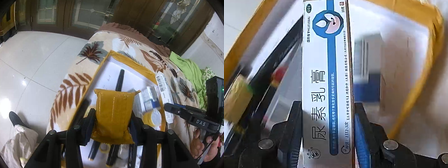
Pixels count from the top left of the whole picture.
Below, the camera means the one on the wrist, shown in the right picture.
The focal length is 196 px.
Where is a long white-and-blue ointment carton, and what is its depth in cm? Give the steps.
Pixel: (328, 76)
Endpoints: (301, 93), (352, 92)
Size in the image = sqrt((352 - 301)^2 + (93 - 92)^2) = 51 px
Physical size: about 2.9 cm
Distance = focal length * physical size / size in the image = 196 * 2.9 / 51 = 11.1 cm
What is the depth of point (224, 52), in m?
1.109
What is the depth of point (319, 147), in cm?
10.2
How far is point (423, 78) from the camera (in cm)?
14.3
